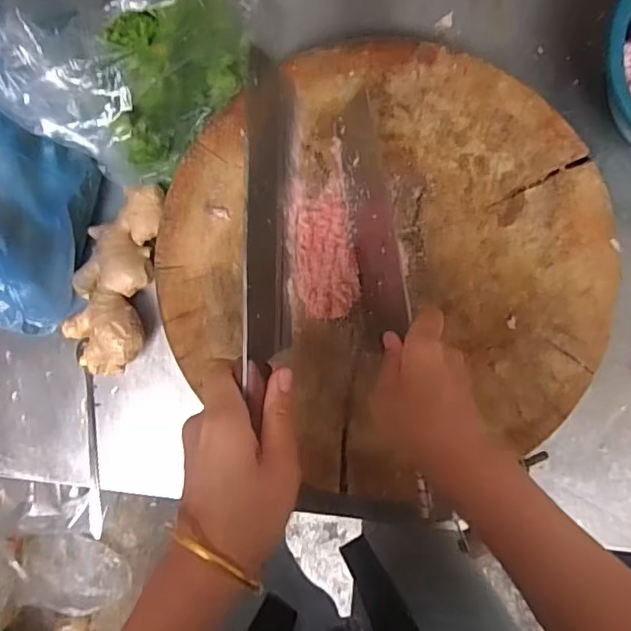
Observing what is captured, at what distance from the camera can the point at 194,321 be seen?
0.487m

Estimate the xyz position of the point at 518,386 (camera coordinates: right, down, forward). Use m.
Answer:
(0.175, 0.060, 0.486)

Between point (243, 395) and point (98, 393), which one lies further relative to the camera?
point (98, 393)

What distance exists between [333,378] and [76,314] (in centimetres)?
25.6

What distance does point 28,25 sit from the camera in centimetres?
42.1

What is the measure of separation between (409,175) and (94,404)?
378 mm

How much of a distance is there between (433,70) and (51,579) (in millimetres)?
1257

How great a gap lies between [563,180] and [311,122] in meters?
0.232

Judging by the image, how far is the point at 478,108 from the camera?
0.486m

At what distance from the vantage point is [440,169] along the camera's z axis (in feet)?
1.608

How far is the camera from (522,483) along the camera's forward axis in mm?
342

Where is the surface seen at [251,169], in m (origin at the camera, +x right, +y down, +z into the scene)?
(-0.037, -0.084, 0.301)

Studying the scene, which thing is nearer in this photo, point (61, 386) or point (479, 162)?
point (479, 162)

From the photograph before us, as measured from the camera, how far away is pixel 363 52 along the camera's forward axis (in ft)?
1.604

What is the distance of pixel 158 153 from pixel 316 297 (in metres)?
0.207

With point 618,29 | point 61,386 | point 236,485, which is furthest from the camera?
point 61,386

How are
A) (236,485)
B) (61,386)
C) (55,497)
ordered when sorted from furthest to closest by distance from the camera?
(55,497) > (61,386) > (236,485)

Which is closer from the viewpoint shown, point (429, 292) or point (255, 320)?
point (255, 320)

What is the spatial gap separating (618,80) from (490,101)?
0.105m

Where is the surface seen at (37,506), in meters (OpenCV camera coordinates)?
(-0.526, 0.357, 1.043)

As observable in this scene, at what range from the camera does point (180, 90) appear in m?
0.501

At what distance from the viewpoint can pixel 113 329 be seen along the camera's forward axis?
503 millimetres

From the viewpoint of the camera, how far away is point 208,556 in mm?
289
